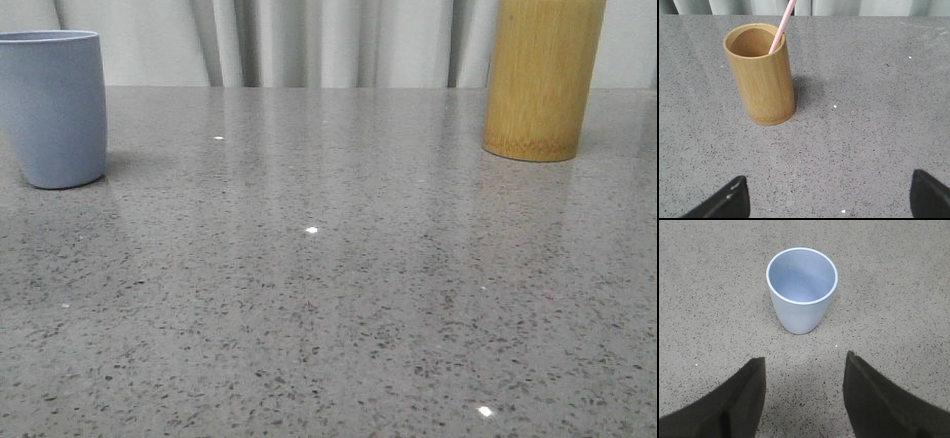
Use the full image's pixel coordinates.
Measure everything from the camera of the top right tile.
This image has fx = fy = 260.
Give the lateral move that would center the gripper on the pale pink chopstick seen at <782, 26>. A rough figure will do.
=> For the pale pink chopstick seen at <782, 26>: 6 centimetres left.
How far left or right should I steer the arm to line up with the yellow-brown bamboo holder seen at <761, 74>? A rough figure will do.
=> Best guess: 9 centimetres left.
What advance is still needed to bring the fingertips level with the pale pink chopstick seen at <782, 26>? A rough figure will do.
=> Roughly 26 centimetres.
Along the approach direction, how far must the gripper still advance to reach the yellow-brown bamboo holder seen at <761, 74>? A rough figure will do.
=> About 23 centimetres, forward only.
